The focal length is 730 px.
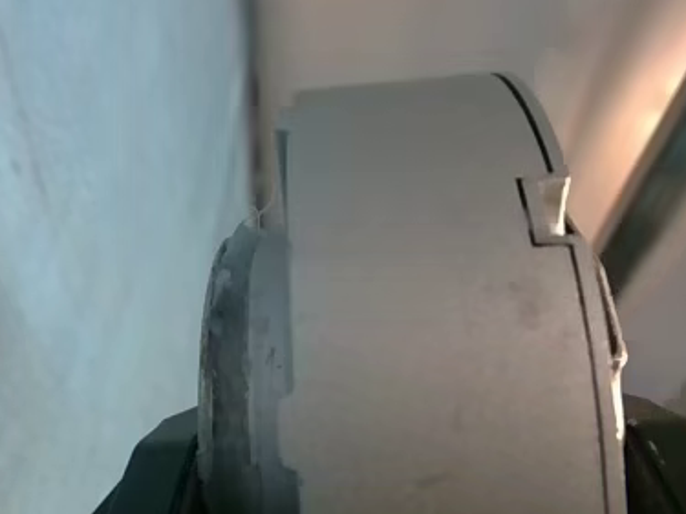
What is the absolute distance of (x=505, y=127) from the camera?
8.6 cm

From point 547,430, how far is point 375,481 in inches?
0.67

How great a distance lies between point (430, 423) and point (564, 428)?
0.013m

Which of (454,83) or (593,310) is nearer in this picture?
(593,310)

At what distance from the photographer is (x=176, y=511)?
6.9 centimetres

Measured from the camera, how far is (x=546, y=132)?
0.086 m

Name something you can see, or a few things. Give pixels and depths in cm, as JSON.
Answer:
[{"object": "housing", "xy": [449, 405], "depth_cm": 6.9}]

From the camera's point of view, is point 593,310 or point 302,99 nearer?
point 593,310

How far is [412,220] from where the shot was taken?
0.079m

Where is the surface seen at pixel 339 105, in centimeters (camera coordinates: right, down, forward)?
(-0.1, -1.9, 9.1)

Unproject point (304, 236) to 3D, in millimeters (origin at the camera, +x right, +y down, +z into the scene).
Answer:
(-4, -2, 76)

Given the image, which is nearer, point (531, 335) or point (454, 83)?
point (531, 335)

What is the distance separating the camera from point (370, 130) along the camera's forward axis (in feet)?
0.283

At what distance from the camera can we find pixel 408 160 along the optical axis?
84mm

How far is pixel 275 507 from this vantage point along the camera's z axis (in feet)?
0.228

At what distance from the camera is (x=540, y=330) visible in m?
0.071
